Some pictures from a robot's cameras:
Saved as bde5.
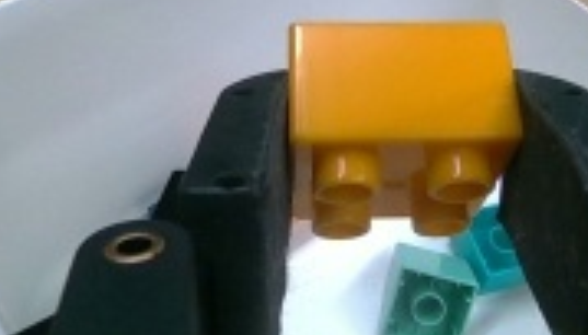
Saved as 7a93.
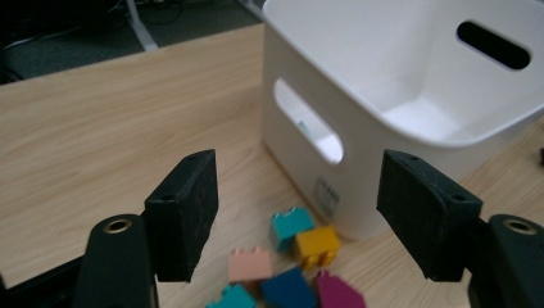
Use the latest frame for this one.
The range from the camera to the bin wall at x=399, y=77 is 38.8 centimeters.
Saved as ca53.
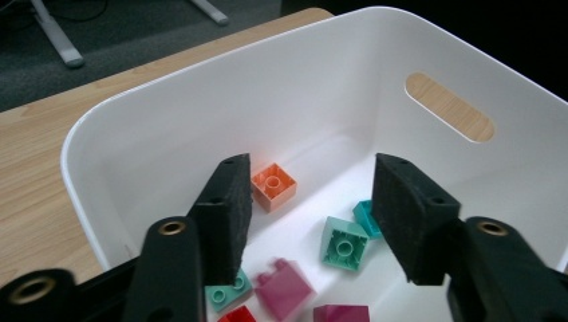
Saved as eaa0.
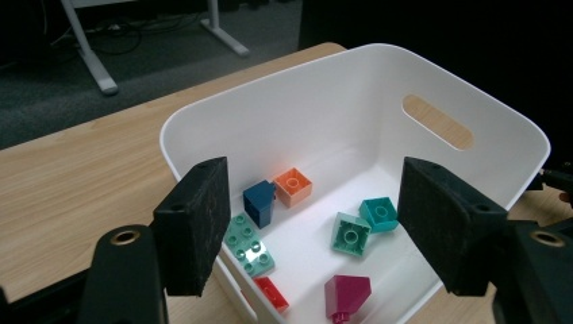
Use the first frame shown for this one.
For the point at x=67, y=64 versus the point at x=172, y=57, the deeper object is the point at x=172, y=57.
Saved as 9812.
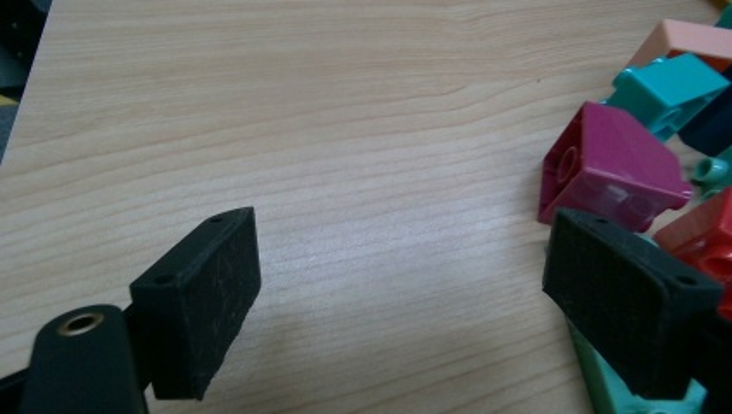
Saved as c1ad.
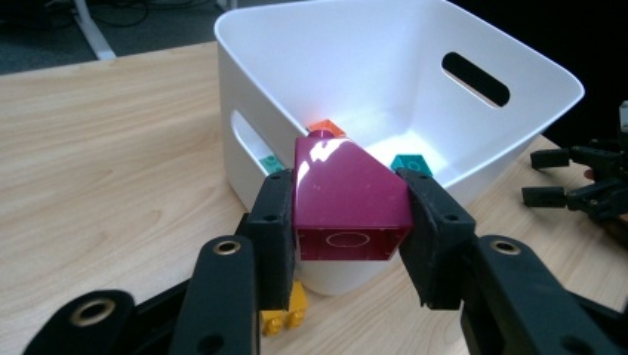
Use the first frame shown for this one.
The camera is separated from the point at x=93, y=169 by 25.1 centimeters.
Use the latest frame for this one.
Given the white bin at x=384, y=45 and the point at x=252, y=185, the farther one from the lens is the white bin at x=384, y=45.
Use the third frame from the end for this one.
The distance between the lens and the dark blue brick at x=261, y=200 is 29.1 centimeters.
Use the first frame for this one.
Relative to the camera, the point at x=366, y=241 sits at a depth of 31.8 centimeters.
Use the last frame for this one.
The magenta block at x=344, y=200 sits 9.2 centimeters from the camera.
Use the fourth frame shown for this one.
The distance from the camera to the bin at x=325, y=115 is 32.2 centimeters.
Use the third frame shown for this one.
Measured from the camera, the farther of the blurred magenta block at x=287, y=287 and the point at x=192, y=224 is the blurred magenta block at x=287, y=287.
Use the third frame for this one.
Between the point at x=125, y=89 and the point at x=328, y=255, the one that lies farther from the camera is the point at x=125, y=89.
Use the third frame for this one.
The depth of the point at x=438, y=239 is 7.2 centimeters.
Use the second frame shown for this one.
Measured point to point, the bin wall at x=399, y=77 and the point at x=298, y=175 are 23.9 centimeters apart.
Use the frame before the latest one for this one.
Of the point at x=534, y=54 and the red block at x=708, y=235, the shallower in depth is the red block at x=708, y=235.
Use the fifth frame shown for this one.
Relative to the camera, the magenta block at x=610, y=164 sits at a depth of 11.2 centimeters.
